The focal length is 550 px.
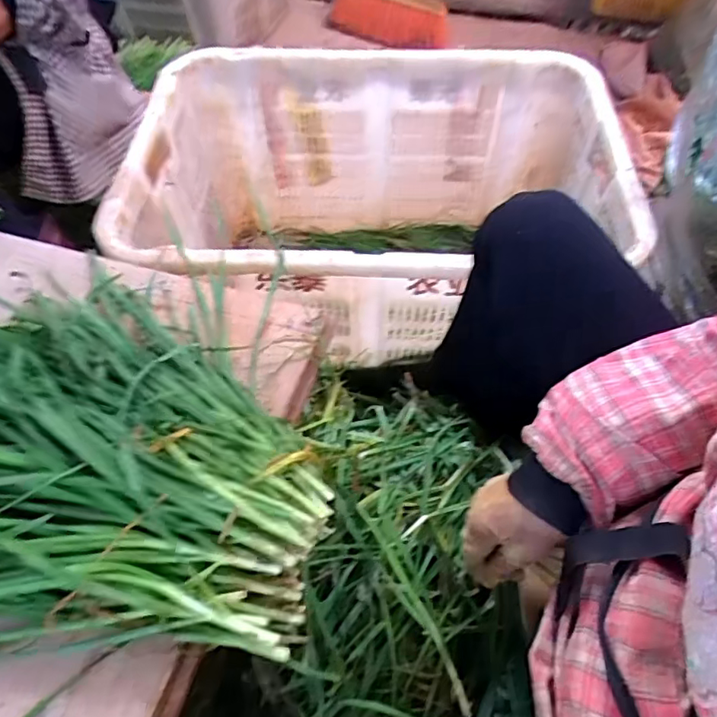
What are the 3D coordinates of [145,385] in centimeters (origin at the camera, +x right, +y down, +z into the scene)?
(-16.5, 2.1, 42.7)

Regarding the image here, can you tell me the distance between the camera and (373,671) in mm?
504

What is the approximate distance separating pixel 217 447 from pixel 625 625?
0.284 metres

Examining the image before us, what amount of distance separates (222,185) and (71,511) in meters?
0.822

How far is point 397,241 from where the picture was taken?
3.602 ft

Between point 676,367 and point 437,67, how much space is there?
0.639 meters

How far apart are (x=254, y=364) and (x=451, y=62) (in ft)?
1.984

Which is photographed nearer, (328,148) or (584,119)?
(584,119)

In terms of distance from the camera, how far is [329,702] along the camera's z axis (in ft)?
1.705

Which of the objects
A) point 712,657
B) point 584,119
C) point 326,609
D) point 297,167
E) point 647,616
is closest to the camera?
point 712,657

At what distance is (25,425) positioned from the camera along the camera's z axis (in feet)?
1.345

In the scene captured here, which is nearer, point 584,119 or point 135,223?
point 135,223

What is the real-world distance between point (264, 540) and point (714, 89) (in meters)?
0.798

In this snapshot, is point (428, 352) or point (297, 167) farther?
point (297, 167)

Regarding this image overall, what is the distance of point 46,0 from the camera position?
0.599 m

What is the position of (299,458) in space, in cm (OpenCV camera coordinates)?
(-4.2, 7.1, 38.7)

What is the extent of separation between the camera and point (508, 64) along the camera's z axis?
842 millimetres

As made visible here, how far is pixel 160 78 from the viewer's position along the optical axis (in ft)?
2.827

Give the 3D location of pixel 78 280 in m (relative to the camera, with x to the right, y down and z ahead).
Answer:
(-0.291, -0.081, 0.570)

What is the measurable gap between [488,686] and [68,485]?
0.433 m

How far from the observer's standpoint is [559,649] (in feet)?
1.339

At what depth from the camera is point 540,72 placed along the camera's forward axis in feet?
2.730

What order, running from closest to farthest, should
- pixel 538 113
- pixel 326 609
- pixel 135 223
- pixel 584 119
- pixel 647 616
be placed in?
pixel 647 616
pixel 326 609
pixel 135 223
pixel 584 119
pixel 538 113
